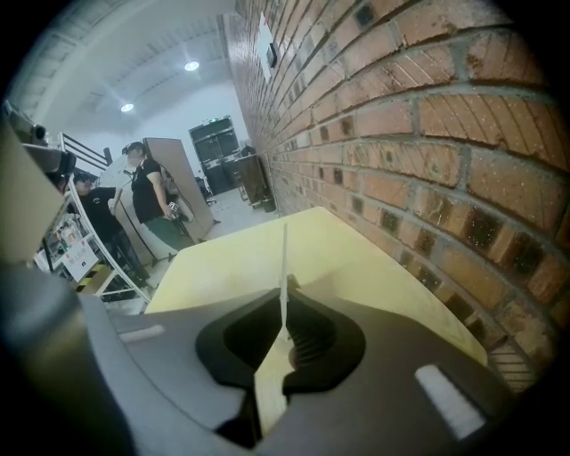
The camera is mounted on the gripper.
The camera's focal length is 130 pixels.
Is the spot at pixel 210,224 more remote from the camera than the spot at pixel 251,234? Yes
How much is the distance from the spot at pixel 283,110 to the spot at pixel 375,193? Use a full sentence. The distance separating the spot at pixel 283,110 and the spot at pixel 375,193 is roughly 0.582m.
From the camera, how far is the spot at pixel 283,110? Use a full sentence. By my estimate, the spot at pixel 283,110 is 0.525m from the camera.
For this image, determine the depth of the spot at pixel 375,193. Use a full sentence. From where the picture was taken, the spot at pixel 375,193 is about 0.238m away.
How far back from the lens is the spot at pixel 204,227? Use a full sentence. The depth of the spot at pixel 204,227 is 2.256m.
